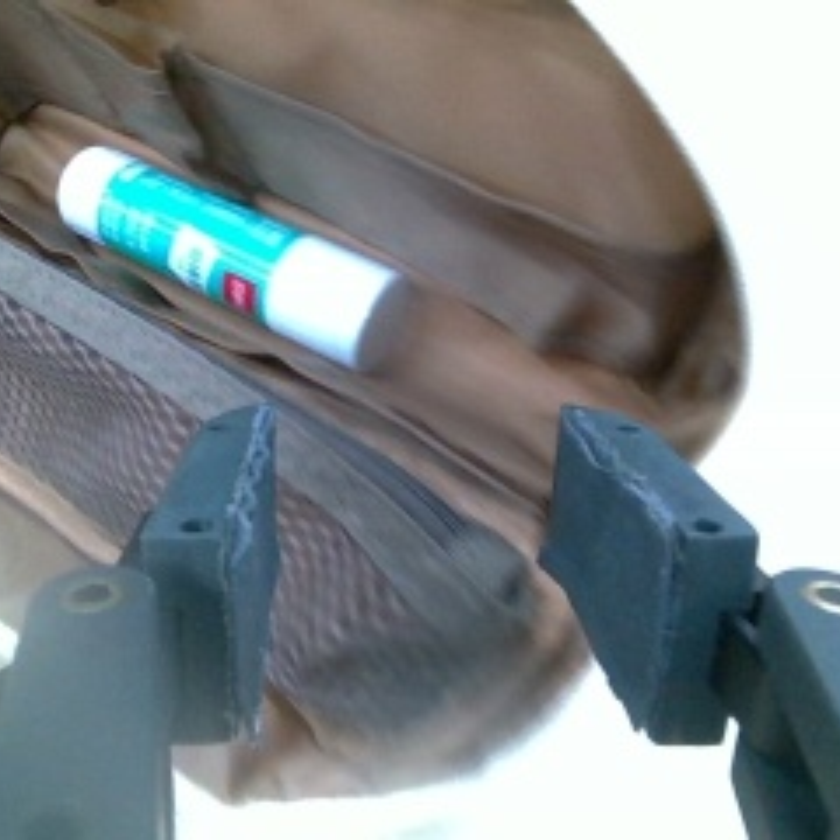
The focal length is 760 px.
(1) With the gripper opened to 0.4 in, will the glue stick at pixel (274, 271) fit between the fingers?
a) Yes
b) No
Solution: b)
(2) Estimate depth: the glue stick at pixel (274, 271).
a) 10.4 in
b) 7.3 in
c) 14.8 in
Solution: b)
